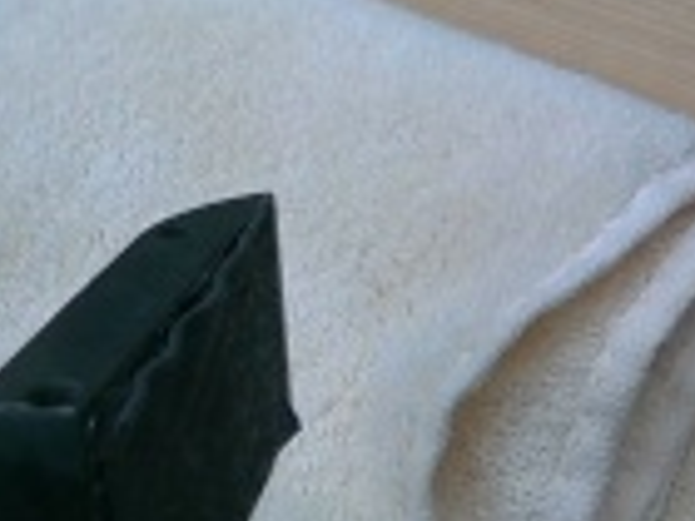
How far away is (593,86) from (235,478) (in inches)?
3.30

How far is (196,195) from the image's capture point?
0.17 meters

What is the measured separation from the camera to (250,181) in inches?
6.49

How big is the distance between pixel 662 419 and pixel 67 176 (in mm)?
93

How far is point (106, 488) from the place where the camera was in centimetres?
7.1

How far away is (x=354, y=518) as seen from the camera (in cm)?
13.7

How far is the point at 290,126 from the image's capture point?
0.16 metres

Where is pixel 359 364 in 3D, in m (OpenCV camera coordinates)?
(0.002, 0.014, 0.149)

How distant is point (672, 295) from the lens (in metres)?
0.13

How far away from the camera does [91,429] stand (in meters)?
0.07

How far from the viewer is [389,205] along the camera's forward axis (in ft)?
0.50

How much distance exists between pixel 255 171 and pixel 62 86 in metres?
0.03

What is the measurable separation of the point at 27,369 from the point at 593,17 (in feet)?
0.58

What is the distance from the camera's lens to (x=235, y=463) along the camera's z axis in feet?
0.29

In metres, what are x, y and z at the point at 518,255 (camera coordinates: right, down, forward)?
(0.022, -0.001, 0.136)

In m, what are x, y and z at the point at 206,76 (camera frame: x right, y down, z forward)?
(-0.021, -0.028, 0.171)

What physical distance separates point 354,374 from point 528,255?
0.03 metres

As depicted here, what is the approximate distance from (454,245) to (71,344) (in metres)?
0.08

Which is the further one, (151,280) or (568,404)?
(568,404)
